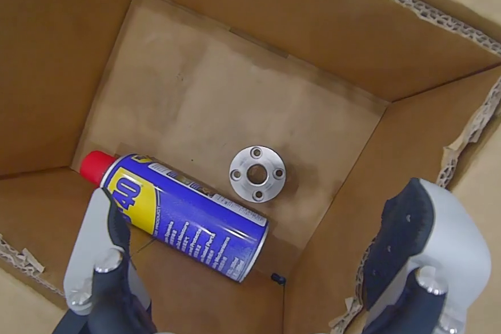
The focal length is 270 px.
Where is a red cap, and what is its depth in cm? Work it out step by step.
Position in the image: (97, 162)
Opposite edges: (87, 178), (103, 152)
Apparent span = √((103 − 87)² + (178 − 152)²) = 31 px
Real span ≈ 3.0 cm
Distance from the camera = focal length × real span / apparent span = 270 × 3.0 / 31 = 26.1 cm
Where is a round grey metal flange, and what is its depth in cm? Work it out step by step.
Position in the image: (257, 174)
Opposite edges: (250, 146), (264, 201)
Apparent span = √((264 − 250)² + (201 − 146)²) = 57 px
Real span ≈ 5.4 cm
Distance from the camera = focal length × real span / apparent span = 270 × 5.4 / 57 = 25.6 cm
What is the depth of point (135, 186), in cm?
24.2
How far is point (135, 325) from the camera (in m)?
0.07
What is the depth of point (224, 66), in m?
0.28
